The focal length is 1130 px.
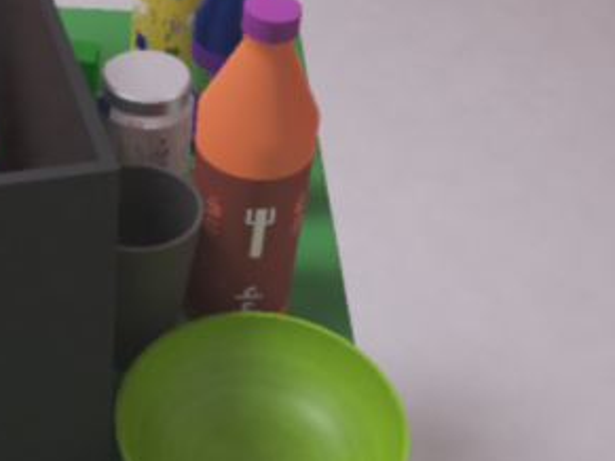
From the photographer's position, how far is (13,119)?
0.711 metres

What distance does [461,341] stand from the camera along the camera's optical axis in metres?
1.695

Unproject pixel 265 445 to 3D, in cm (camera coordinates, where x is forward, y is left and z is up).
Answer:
(63.3, 2.4, -12.0)

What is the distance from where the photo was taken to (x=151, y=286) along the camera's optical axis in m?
0.609

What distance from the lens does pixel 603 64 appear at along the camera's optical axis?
233.9 cm

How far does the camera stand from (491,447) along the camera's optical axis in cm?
155.3

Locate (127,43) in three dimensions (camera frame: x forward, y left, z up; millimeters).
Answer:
(926, 149, 155)

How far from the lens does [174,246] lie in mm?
593

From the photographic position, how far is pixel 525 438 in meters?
1.573

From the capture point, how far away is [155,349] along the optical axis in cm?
62.2

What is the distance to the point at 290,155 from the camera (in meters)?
0.606
